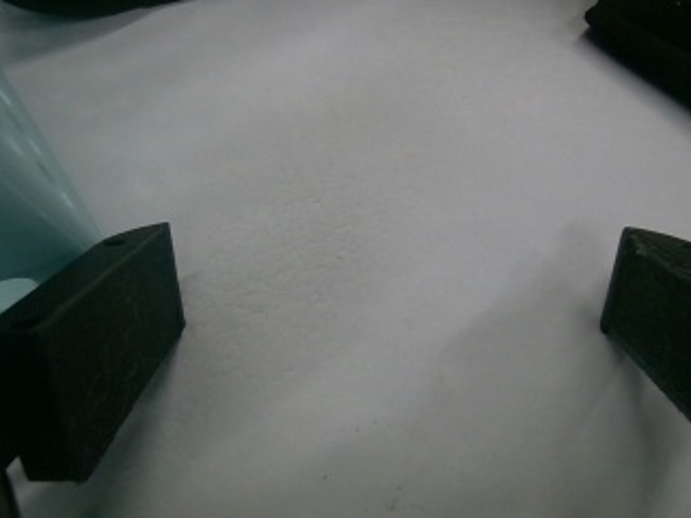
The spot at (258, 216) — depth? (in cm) approx. 10.7 centimetres
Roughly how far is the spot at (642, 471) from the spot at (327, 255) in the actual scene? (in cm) approx. 7.4 centimetres
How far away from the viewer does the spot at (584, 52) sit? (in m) approx. 0.130 metres
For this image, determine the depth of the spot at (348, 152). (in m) approx. 0.115 metres
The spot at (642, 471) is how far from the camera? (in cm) approx. 8.5 centimetres
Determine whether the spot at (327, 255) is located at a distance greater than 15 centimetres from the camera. nope
